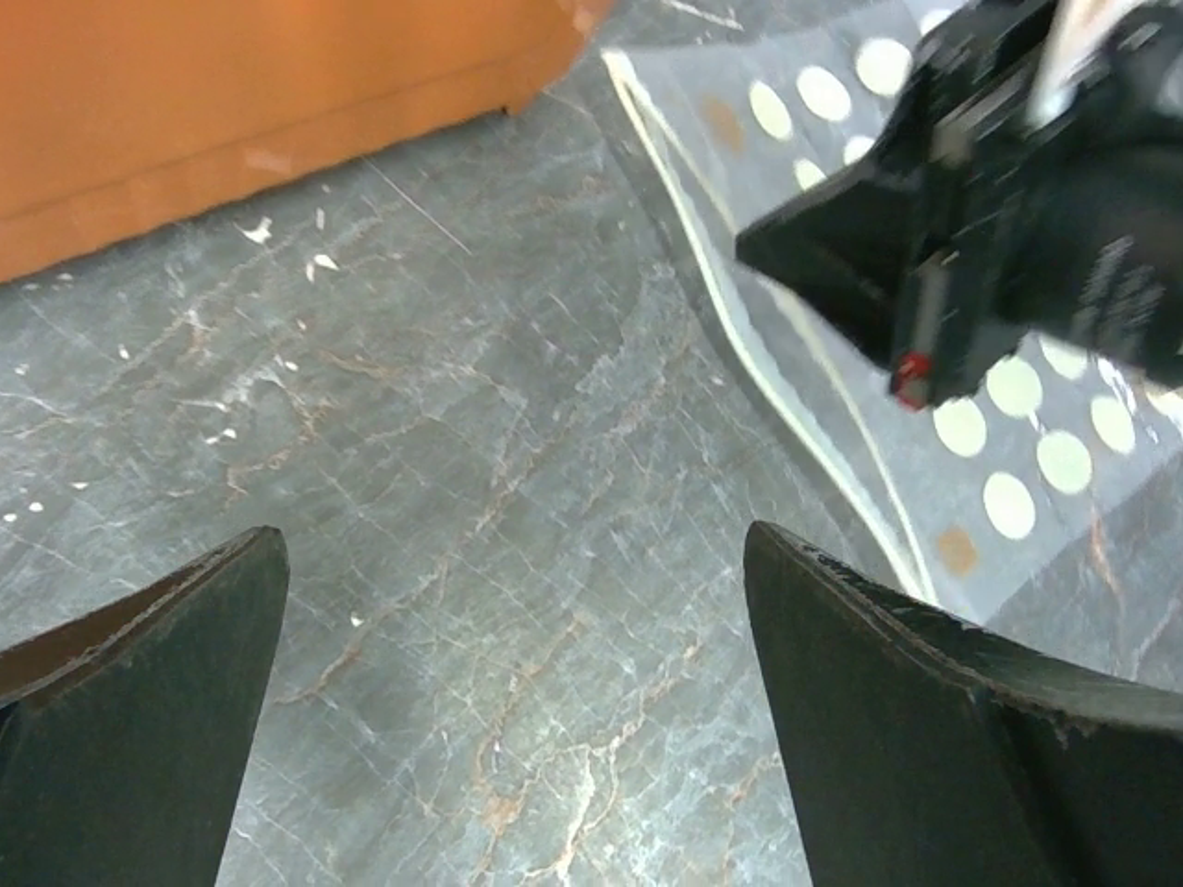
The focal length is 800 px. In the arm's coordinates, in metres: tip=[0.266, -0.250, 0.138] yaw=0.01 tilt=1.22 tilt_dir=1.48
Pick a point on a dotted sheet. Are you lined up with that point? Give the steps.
Dotted sheet: pixel (980, 481)
Where the gripper would land if it went straight down: (413, 619)
Gap right in the picture ≈ 0.247 m
Gap up in the picture ≈ 0.064 m
Picture right, in the arm's axes = (cos(yaw), sin(yaw)) = (cos(0.01), sin(0.01)) = (1.000, 0.010)
Picture up, in the arm's axes = (-sin(yaw), cos(yaw)) = (-0.010, 1.000)
Move = gap right * picture right + gap up * picture up = 0.247 * (1.000, 0.010) + 0.064 * (-0.010, 1.000) = (0.246, 0.066) m
New position = tip + move = (0.266, -0.250) + (0.246, 0.066) = (0.512, -0.184) m
Length of the move = sqrt(0.246^2 + 0.066^2) = 0.255 m
Lined up (within 0.02 m)? 0.255 >= 0.02, so no
